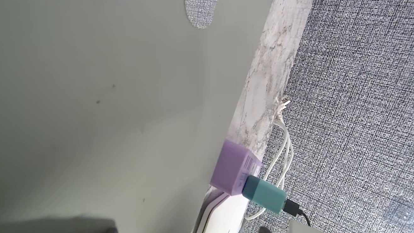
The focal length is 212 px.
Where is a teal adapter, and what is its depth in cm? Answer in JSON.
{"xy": [265, 195], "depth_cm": 24.7}
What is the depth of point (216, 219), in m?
0.260
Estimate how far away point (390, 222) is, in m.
0.526
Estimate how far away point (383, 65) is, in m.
0.494
